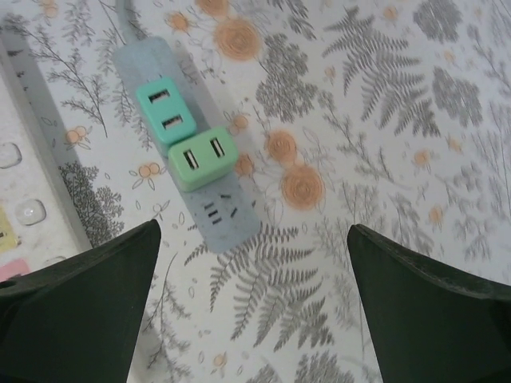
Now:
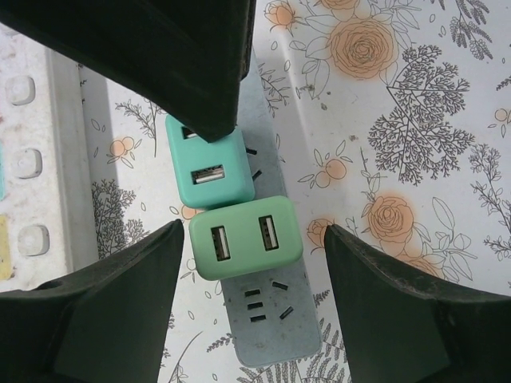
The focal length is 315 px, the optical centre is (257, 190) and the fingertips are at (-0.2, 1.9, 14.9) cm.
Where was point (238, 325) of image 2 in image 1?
[205, 229]
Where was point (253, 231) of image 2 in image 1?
[208, 148]
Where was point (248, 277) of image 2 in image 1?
[204, 195]
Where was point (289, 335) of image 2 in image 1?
[239, 225]
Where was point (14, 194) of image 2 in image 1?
[1, 181]
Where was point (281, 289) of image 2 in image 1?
[227, 198]
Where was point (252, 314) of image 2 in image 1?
[213, 219]
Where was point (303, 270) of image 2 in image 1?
[237, 183]
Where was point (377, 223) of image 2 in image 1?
[274, 150]
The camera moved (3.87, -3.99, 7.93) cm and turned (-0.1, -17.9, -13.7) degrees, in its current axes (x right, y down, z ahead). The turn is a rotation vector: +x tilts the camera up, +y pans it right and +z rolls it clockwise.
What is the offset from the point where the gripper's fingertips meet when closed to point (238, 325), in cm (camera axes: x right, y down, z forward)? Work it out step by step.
Match in image 1: (205, 229)
Lens distortion: small
Without the rotation = (205, 229) rotated by (0.1, 17.9, 13.7) degrees = (296, 227)
Shift in y = 227 - 325 = -98 px
Pixels from centre = 227 - 190 = 37 px
Depth = (focal length · move down - pixels from centre · move ahead) / shift = (315 · (-3.99) - 37 · 7.93) / (-98) = (-1256.85 - 293.41) / (-98) = -1550.26 / (-98) = 15.8 cm
Right of the camera = (x - centre x) · depth / focal length = (238 - 257) · 15.8 / 315 = -1.0 cm
Down from the camera = (y - centre y) · depth / focal length = (325 - 190) · 15.8 / 315 = 6.8 cm
From the fingertips = (right, down, depth) - fingertips = (-1.0, 6.8, 15.8) - (-0.2, 1.9, 14.9) = (-0.8, 4.9, 0.9) cm
Would the fingertips close on that exact spot? no
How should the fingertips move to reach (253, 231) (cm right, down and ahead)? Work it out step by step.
Match in image 1: (208, 148)
Lens distortion: small
Without the rotation = (208, 148) rotated by (0.1, 17.9, 13.7) degrees = (318, 149)
Shift in y = 149 - 231 = -82 px
Pixels from centre = 149 - 190 = -41 px
Depth = (focal length · move down - pixels from centre · move ahead) / shift = (315 · (-3.99) - (-41) · 7.93) / (-82) = (-1256.85 - (-325.13)) / (-82) = -931.72 / (-82) = 11.4 cm
Right of the camera = (x - centre x) · depth / focal length = (253 - 257) · 11.4 / 315 = -0.1 cm
Down from the camera = (y - centre y) · depth / focal length = (231 - 190) · 11.4 / 315 = 1.5 cm
From the fingertips = (right, down, depth) - fingertips = (-0.1, 1.5, 11.4) - (-0.2, 1.9, 14.9) = (0.1, -0.4, -3.5) cm
Would the fingertips close on that exact spot? no
